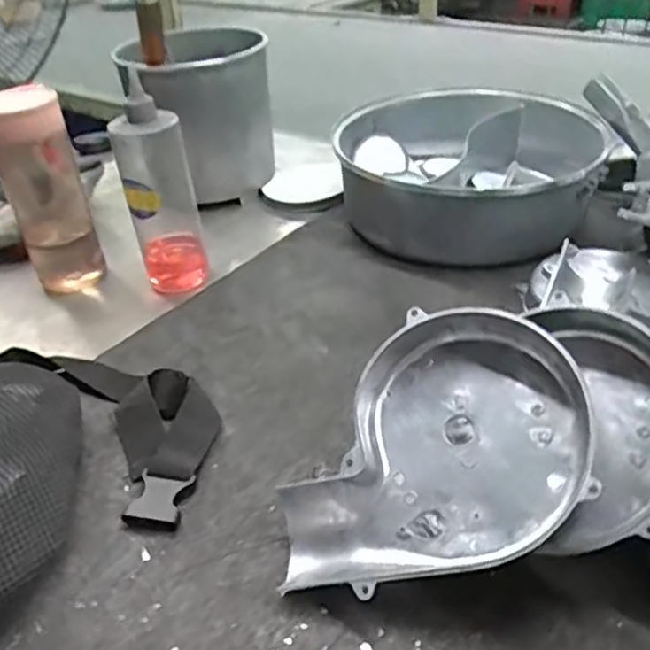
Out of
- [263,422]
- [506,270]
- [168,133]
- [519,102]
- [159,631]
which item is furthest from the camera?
[519,102]

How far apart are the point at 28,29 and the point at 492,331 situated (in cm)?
127.5

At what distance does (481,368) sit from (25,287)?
20.27 inches

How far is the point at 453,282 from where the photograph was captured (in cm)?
67.6

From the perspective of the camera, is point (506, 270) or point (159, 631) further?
point (506, 270)

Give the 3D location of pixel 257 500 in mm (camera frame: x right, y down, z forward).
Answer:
(-46, 120, 460)

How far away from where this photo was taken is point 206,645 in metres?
0.379

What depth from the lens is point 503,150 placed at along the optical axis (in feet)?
2.752

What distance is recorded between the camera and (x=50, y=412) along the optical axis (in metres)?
0.509

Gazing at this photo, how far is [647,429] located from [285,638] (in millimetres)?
244

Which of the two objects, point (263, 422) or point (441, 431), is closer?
point (441, 431)

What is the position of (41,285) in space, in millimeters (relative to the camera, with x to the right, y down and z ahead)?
(-302, -42, 717)

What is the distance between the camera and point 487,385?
42.4 centimetres

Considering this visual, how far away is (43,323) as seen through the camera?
66.0cm

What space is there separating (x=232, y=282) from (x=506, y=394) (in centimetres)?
35.2

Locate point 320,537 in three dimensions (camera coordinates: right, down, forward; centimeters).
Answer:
(-0.3, 13.1, 41.4)

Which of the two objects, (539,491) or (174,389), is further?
(174,389)

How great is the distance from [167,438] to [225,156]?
417 millimetres

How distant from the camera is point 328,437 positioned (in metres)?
0.496

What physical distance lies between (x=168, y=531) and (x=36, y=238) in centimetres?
37.9

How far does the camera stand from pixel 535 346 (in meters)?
0.412

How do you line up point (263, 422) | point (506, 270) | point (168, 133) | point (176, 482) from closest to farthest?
point (176, 482)
point (263, 422)
point (168, 133)
point (506, 270)

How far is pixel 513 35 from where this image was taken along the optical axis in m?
1.745
